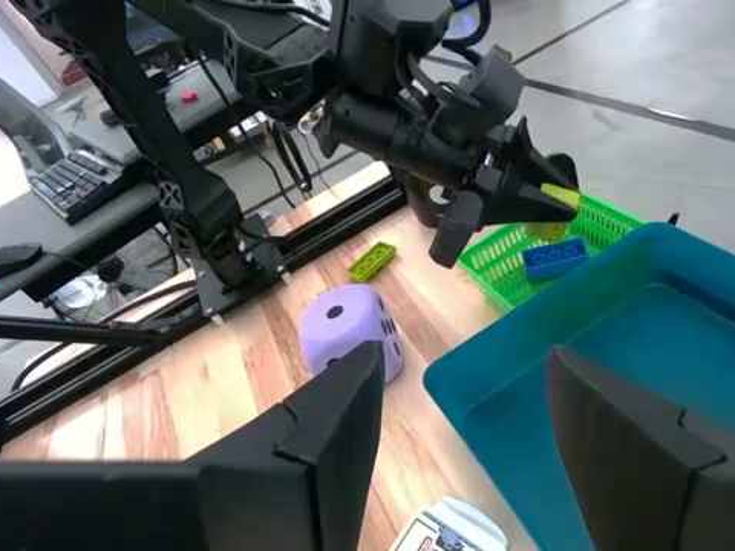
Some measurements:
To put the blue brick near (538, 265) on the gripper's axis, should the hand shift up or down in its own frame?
It's down.
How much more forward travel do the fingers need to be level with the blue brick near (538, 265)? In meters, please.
That'd be 0.378 meters.
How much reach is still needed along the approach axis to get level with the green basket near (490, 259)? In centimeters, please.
40.0 centimeters or so.
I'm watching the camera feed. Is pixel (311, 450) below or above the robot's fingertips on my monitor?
Pixel (311, 450) appears below the robot's fingertips in the picture.
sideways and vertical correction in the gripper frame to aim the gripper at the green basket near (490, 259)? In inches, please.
Shift 2.5 inches right and 4.4 inches down.
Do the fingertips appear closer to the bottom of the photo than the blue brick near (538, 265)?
Yes.
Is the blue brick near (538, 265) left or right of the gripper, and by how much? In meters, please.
0.108 meters right, more or less.
